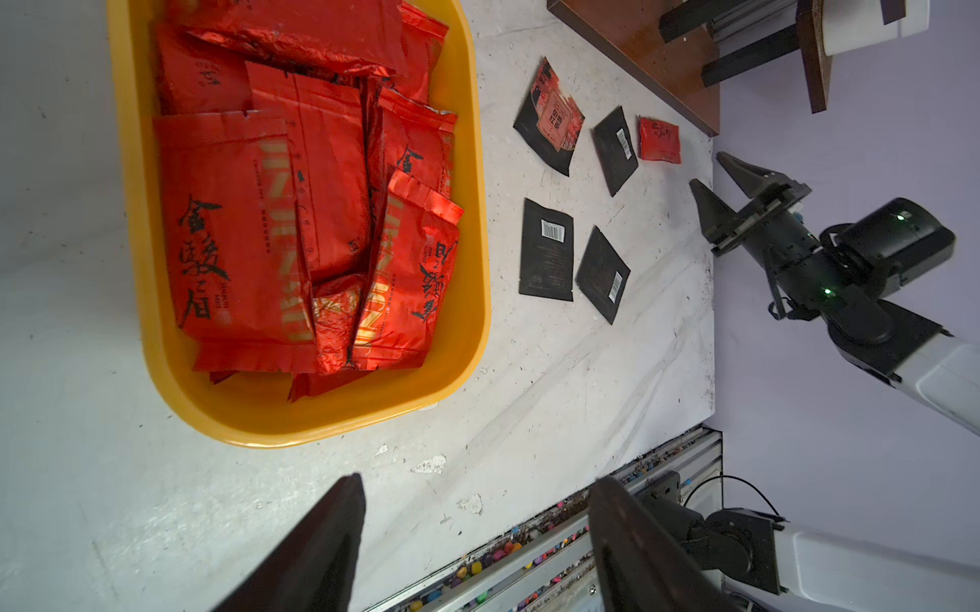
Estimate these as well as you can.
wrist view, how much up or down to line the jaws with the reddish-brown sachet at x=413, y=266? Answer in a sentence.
You need 12 mm up.
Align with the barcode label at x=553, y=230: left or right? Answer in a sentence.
I'd say right.
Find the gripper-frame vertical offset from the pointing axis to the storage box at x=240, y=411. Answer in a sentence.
It's 23 mm down in the gripper's frame.
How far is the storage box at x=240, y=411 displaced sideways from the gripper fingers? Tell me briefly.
109 mm to the left.
